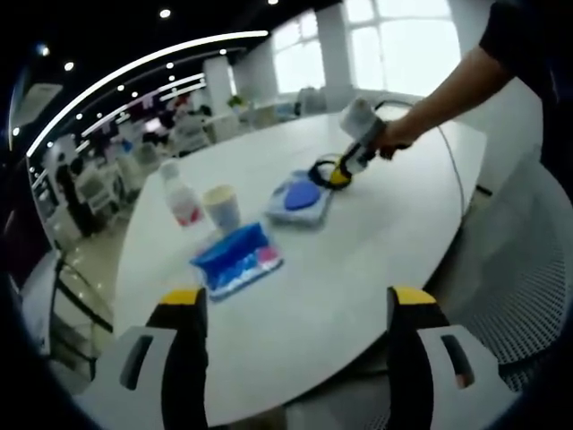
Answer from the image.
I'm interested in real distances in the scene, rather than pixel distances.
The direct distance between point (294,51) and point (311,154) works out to 386.6 centimeters.
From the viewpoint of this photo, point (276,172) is 55.8 centimeters away.
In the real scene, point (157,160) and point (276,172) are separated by 212.8 centimeters, point to point.
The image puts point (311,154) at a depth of 64.4 centimeters.
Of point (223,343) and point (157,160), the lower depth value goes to point (223,343).
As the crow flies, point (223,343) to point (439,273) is 33.2 centimeters.
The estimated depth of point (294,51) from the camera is 292.7 centimeters.
